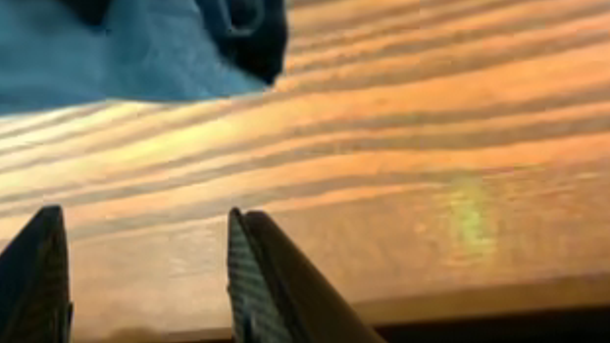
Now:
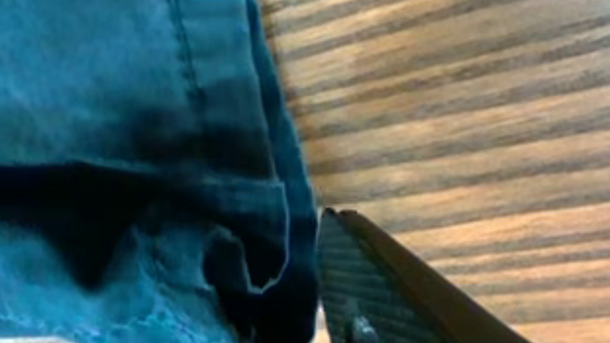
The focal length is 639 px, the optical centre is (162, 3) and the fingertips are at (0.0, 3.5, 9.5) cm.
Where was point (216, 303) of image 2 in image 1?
[203, 23]
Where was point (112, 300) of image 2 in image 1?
[117, 41]
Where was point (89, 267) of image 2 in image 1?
[92, 13]
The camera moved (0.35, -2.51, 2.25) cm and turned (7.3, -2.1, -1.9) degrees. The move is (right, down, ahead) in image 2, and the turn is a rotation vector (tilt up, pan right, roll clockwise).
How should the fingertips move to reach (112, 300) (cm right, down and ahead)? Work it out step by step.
Match in image 1: (117, 41)
Lens distortion: small
With the camera's turn undone = (117, 41) rotated by (-7.3, 2.1, 1.9) degrees = (137, 122)
Disparity in y = 122 − 300 = -178 px
Pixels from centre = 122 − 3 = 119 px
Depth = (focal length × move down − pixels from centre × move ahead) / disparity = (639 × (-2.51) − 119 × 2.25) / (-178) = (-1603.89 − 267.75) / (-178) = -1871.64 / (-178) = 10.5 cm
Right of the camera = (x − centre x) × depth / focal length = (112 − 162) × 10.5 / 639 = -0.8 cm
Down from the camera = (y − centre y) × depth / focal length = (300 − 3) × 10.5 / 639 = 4.9 cm
Offset = (right, down, depth) − fingertips = (-0.8, 4.9, 10.5) − (0.0, 3.5, 9.5) = (-0.8, 1.4, 1.0) cm
Between the fingers? maybe
